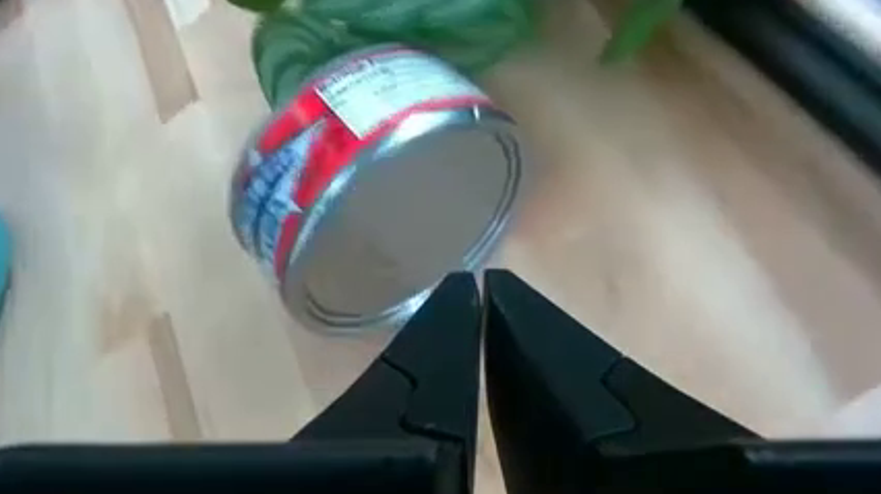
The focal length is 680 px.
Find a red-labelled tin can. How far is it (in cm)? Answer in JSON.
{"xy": [379, 189], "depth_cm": 16.9}
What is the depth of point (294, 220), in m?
0.163
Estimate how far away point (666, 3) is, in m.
0.201
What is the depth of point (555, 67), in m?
0.252
